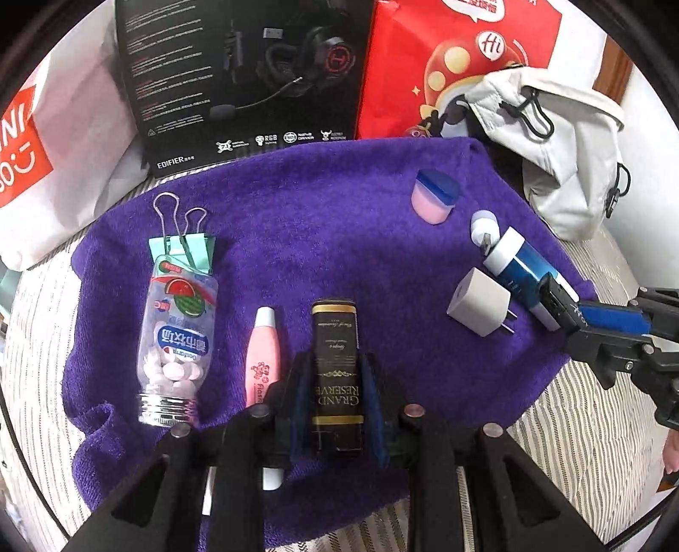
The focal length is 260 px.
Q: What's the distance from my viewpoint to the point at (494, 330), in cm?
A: Roughly 14.3cm from the viewpoint.
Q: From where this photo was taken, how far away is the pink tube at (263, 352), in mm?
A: The camera is 114mm from the pink tube at (263, 352).
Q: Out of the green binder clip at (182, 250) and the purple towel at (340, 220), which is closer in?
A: The nearer one is the green binder clip.
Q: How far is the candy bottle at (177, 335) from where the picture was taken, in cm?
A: 9.6cm from the camera.
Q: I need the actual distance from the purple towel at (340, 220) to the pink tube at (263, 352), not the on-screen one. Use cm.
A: About 10.6cm apart.
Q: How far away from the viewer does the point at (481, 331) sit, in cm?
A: Roughly 13.5cm from the viewpoint.
